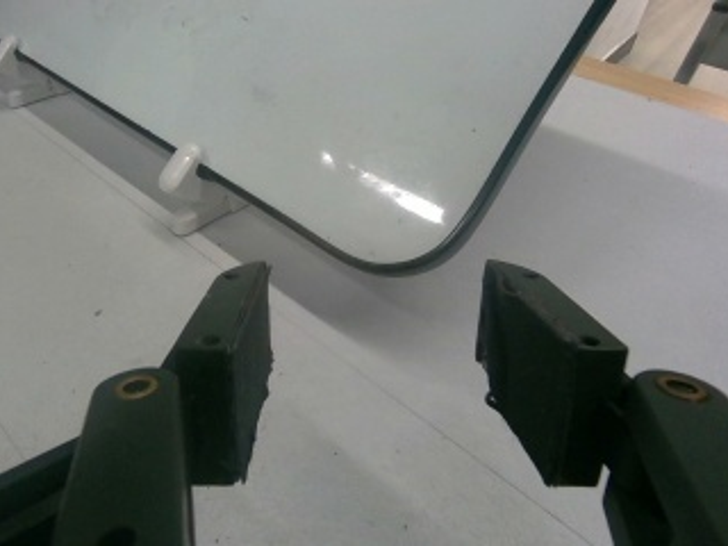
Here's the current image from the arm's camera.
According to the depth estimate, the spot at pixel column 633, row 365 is nineteen centimetres from the camera.
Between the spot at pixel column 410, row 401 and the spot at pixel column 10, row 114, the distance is twenty-eight centimetres.
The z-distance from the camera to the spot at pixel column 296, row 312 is nineteen centimetres.
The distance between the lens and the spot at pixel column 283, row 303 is nineteen centimetres.
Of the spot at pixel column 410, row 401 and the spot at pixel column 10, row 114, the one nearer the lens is the spot at pixel column 410, row 401.
